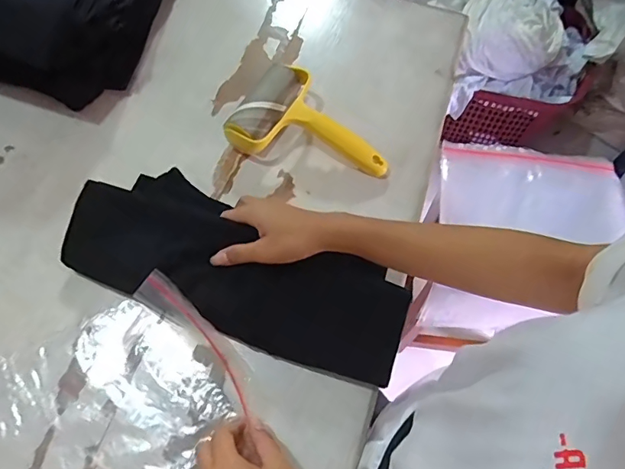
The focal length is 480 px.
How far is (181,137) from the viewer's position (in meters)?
0.559

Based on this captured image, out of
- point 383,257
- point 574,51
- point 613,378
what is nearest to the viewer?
point 613,378

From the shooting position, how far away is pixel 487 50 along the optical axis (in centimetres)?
117.1

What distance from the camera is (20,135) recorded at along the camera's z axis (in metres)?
0.565

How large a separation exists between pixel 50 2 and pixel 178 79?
0.156m

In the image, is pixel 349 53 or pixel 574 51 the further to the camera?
pixel 574 51

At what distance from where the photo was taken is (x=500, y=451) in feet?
0.717

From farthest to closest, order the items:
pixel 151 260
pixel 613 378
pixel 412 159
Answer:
pixel 412 159, pixel 151 260, pixel 613 378

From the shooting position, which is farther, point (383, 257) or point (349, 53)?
point (349, 53)

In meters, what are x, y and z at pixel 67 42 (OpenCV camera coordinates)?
(-0.263, -0.206, 0.510)

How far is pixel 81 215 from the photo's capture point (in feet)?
1.574

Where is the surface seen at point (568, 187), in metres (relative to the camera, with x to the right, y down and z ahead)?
(0.432, -0.079, 0.800)

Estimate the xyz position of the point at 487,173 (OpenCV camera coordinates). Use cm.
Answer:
(30.4, -10.5, 82.4)

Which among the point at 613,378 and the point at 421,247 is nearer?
the point at 613,378

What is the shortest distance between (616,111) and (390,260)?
1349mm

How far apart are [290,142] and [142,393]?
0.309 m

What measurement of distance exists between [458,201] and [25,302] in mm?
656

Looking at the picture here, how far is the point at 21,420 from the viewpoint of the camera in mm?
428

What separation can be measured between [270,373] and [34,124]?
0.415 m

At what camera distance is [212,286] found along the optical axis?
1.466 ft

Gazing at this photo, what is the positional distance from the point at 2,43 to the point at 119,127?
0.135 meters

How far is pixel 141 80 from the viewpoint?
1.971 feet

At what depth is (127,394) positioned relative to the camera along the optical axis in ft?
1.433
